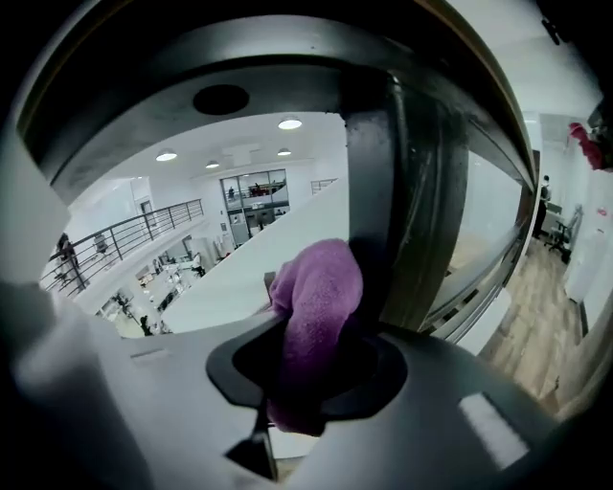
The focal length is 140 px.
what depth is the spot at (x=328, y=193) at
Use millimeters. 1555mm
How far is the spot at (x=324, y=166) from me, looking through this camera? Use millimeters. 5221mm
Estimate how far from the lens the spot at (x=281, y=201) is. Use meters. 7.422m
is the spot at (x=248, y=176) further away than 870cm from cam nope
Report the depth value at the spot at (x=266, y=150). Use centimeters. 572.1cm
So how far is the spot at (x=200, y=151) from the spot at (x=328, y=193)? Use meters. 6.725m
